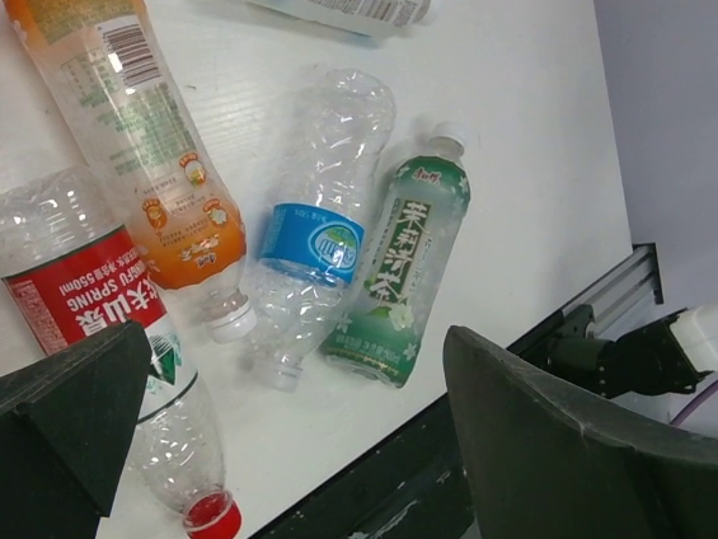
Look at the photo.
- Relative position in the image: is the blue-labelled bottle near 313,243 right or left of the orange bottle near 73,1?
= right
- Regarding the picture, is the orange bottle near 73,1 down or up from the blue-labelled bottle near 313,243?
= up
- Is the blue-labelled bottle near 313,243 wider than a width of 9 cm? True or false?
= false
